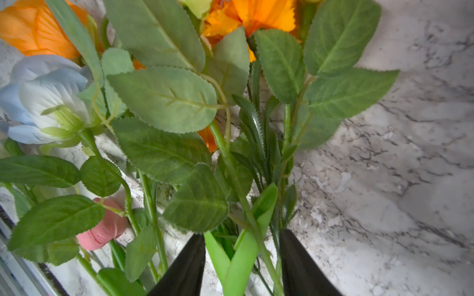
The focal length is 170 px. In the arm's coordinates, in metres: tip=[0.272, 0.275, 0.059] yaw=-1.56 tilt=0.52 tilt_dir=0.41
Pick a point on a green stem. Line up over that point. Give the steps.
Green stem: pixel (150, 207)
Spot straight below the gripper: (245, 226)
Gap right in the image ≈ -0.076 m
Gap up in the image ≈ 0.006 m
Image right, in the arm's axes = (cos(yaw), sin(yaw)) = (cos(-1.56), sin(-1.56)) = (0.011, -1.000)
Image up, in the arm's axes = (-sin(yaw), cos(yaw)) = (1.000, 0.011)
Move = gap right × image right + gap up × image up = -0.076 × (0.011, -1.000) + 0.006 × (1.000, 0.011) = (0.005, 0.076) m
Goal = tip + move = (0.272, 0.275) + (0.005, 0.076) = (0.277, 0.351) m
Distance to move = √(0.005² + 0.076²) = 0.076 m
Lined up already (within 0.02 m)? 0.076 ≥ 0.02, so no
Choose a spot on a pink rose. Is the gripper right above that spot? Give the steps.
Pink rose: pixel (109, 229)
Spot straight below the gripper: (245, 226)
Gap right in the image ≈ -0.127 m
Gap up in the image ≈ -0.021 m
Image right, in the arm's axes = (cos(yaw), sin(yaw)) = (cos(-1.56), sin(-1.56)) = (0.011, -1.000)
Image up, in the arm's axes = (-sin(yaw), cos(yaw)) = (1.000, 0.011)
Move = gap right × image right + gap up × image up = -0.127 × (0.011, -1.000) + (-0.021) × (1.000, 0.011) = (-0.022, 0.127) m
Goal = tip + move = (0.272, 0.275) + (-0.022, 0.127) = (0.250, 0.402) m
Distance to move = √((-0.022)² + 0.127²) = 0.129 m
Lined up (within 0.02 m)? 0.129 ≥ 0.02, so no
